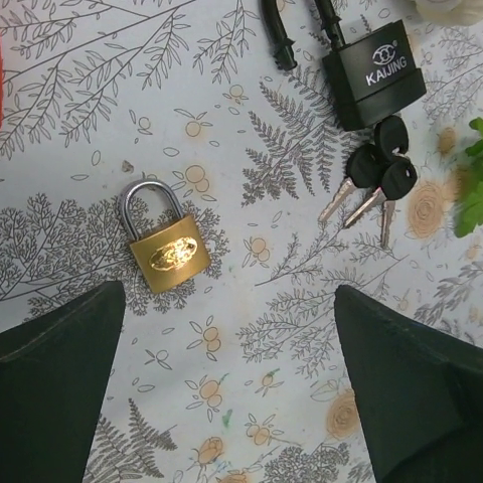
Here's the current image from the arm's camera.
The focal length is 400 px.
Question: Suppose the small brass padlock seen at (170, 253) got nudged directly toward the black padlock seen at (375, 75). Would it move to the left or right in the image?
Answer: right

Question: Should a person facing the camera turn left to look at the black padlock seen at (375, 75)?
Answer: yes

